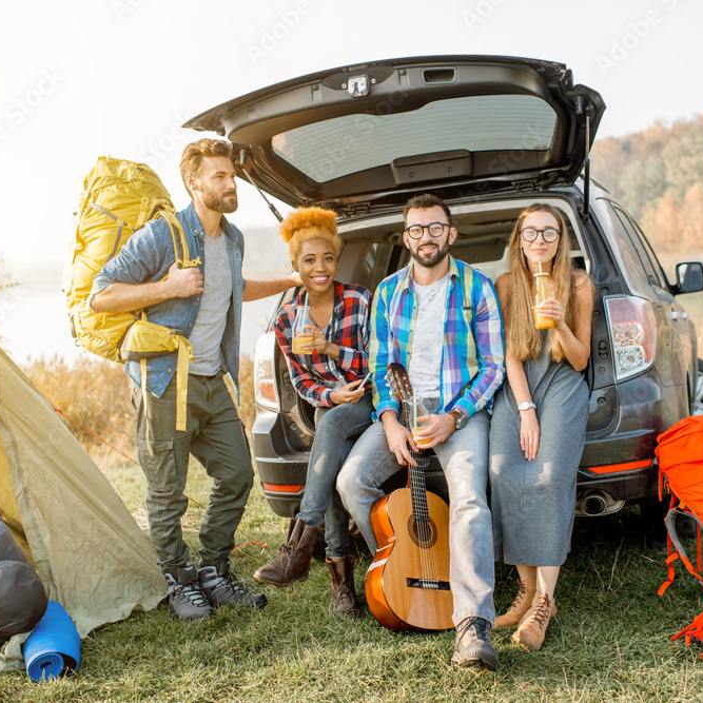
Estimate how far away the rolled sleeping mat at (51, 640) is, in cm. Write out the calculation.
Endpoints: (49, 600), (49, 680)
True size ≈ 28.0 cm
Size in the image = 680 - 600 = 80 px
Focal length ≈ 660 px
Depth = focal length * true size / size in the image = 660 * 28.0 / 80 = 231.0 cm
